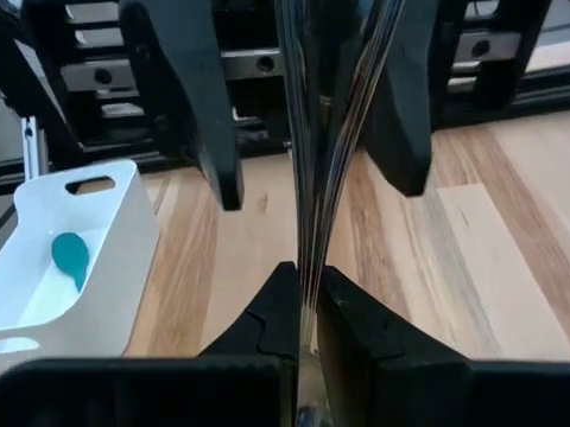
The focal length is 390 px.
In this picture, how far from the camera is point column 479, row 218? Approx. 35.1 cm
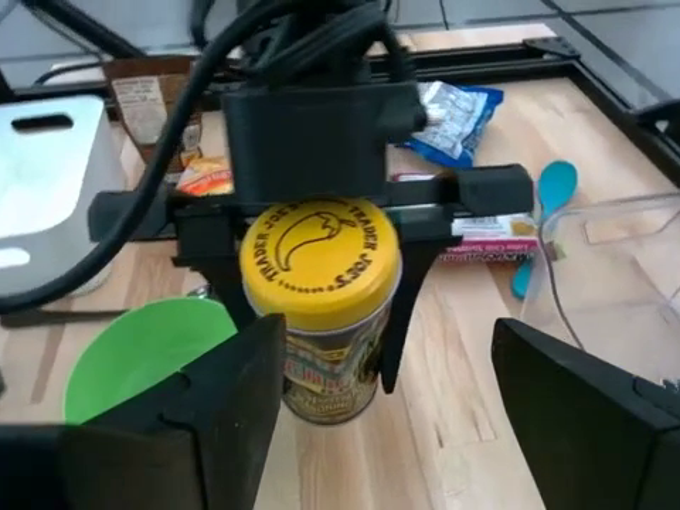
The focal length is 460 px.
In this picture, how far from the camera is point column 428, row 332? Approx. 35.9 cm
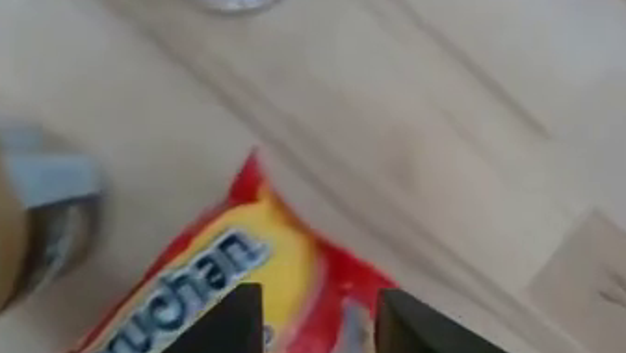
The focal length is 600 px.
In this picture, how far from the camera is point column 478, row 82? Approx. 23.9 cm
